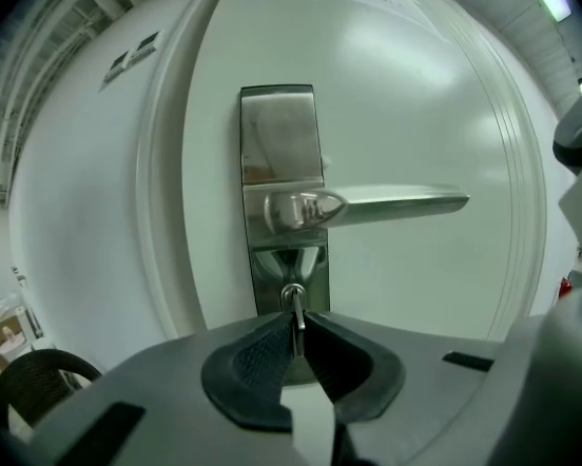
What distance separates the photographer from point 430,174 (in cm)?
13.8

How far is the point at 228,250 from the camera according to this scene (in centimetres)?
12.9

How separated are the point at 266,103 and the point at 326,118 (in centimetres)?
5.7

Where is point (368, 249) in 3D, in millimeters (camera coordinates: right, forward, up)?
(74, 142, -16)

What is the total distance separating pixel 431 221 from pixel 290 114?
0.187 metres

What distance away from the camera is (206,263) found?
0.427 feet

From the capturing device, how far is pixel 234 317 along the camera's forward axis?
14.2 centimetres

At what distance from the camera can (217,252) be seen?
129 mm

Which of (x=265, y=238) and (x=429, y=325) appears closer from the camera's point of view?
(x=265, y=238)

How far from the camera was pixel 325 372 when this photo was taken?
0.247ft

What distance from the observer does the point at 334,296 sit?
0.470 ft

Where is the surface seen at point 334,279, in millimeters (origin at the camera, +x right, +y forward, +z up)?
(40, 141, -44)

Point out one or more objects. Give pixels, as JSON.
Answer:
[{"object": "key", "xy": [295, 305]}, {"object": "handle", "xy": [389, 206]}]

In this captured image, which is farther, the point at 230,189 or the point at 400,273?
the point at 400,273

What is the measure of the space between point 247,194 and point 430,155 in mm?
206

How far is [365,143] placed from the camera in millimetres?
132

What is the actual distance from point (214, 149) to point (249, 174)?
0.040m
